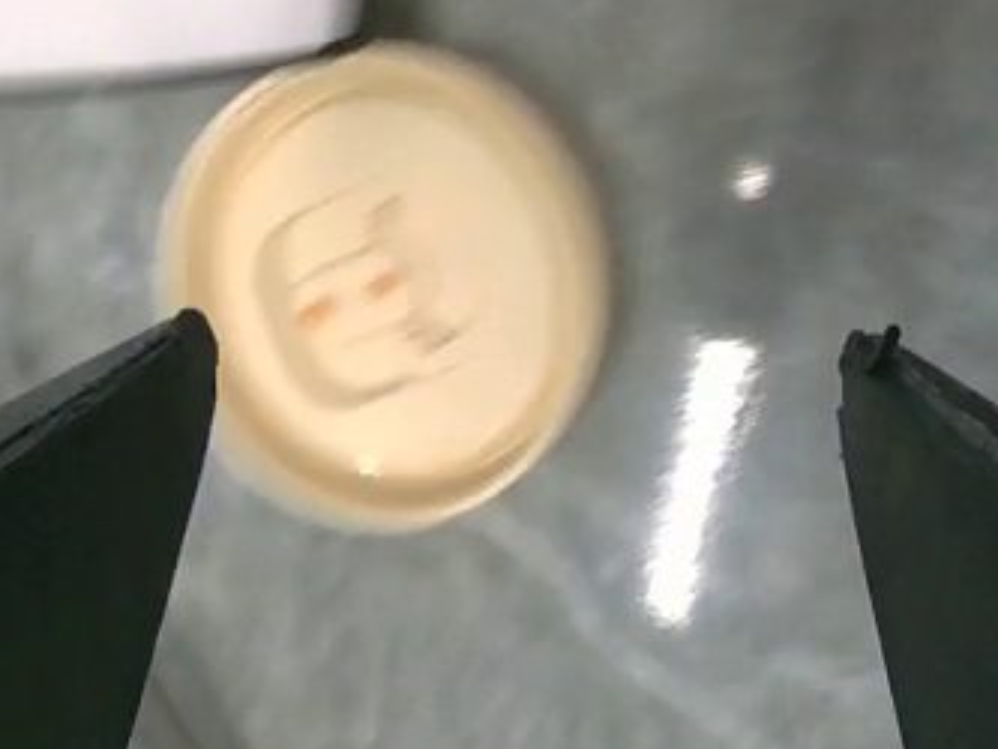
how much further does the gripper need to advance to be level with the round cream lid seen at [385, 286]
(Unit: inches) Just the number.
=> 3.7
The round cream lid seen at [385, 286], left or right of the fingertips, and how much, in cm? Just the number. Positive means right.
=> -4.2
